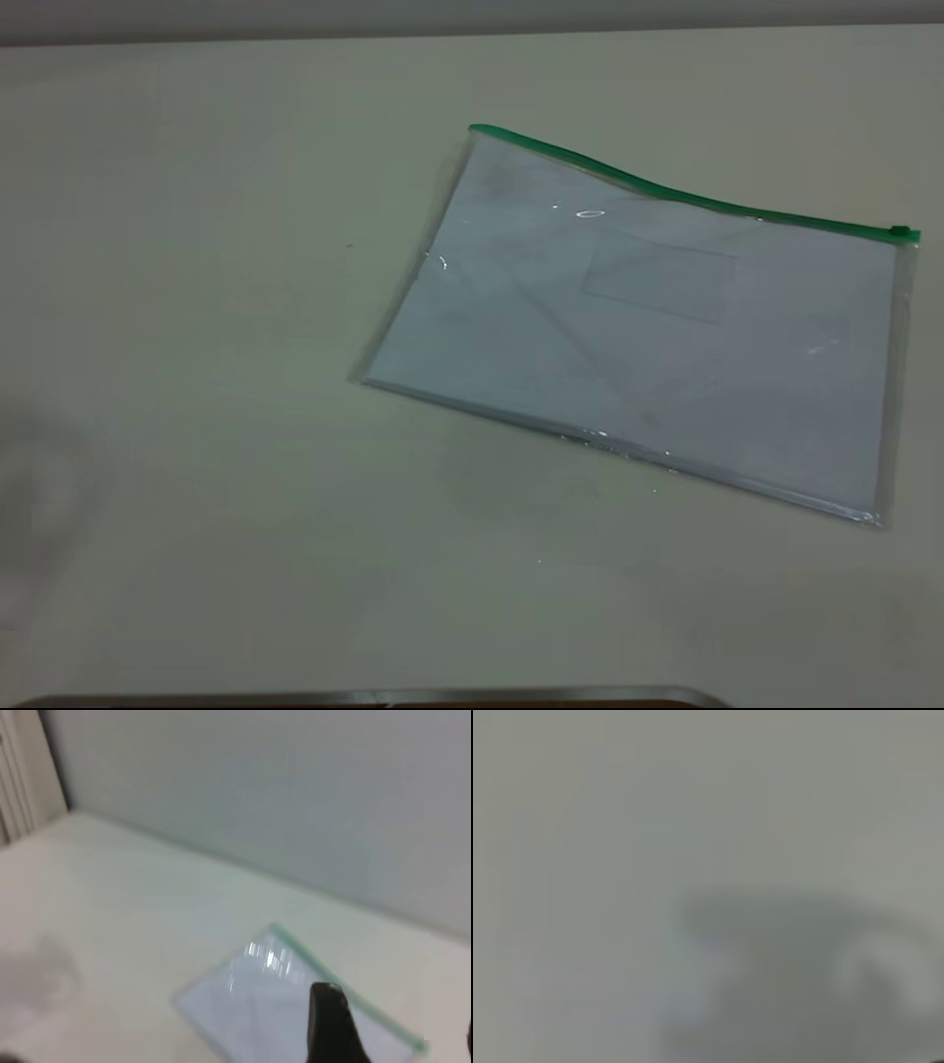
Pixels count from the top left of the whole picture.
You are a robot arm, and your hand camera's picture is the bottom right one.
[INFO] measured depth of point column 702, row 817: 52.8 centimetres
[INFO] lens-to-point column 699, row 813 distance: 52.8 centimetres
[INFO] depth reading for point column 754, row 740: 52.6 centimetres
